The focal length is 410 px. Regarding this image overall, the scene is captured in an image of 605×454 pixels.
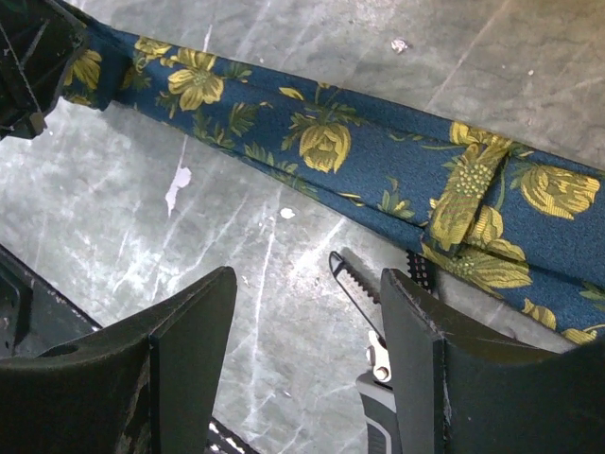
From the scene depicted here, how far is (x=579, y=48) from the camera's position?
5.53 inches

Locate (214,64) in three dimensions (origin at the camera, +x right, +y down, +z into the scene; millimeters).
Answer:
(-48, -89, 226)

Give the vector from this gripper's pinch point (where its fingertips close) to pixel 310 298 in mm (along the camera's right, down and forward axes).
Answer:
(2, 18, 58)

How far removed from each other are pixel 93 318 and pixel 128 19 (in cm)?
21.3

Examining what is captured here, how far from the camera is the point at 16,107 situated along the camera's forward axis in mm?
164

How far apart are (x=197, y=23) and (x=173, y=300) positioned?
19.3 cm

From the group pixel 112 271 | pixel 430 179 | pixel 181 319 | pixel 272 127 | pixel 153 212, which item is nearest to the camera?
pixel 181 319

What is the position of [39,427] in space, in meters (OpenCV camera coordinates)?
(-0.034, 0.026, 0.054)

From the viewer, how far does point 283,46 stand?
0.21 m

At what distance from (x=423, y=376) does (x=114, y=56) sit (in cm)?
25.6

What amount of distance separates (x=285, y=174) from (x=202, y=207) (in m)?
0.07

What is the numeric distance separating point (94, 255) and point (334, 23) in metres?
0.23

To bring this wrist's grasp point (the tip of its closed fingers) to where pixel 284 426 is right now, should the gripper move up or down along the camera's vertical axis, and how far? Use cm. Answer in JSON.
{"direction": "down", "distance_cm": 8.9}

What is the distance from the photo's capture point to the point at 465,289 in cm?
16.5

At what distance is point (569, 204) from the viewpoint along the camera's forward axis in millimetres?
132

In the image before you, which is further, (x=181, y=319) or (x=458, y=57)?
(x=458, y=57)

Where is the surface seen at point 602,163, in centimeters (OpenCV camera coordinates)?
(10.6, -2.3, 13.9)

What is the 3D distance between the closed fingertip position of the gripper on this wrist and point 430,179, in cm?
6.1

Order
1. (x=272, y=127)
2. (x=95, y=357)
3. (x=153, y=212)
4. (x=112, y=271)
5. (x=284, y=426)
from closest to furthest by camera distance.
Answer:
(x=95, y=357) < (x=272, y=127) < (x=284, y=426) < (x=153, y=212) < (x=112, y=271)

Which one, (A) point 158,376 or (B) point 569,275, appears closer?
(A) point 158,376

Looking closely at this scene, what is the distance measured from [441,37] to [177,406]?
16.4 centimetres

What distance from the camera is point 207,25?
0.778 ft

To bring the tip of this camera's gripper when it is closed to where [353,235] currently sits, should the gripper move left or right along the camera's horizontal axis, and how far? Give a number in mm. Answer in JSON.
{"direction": "right", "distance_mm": 22}

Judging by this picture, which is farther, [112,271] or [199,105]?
[112,271]

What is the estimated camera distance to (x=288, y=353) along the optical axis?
8.52 inches

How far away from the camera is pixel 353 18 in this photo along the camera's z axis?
0.19 metres

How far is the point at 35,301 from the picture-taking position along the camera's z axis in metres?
0.36
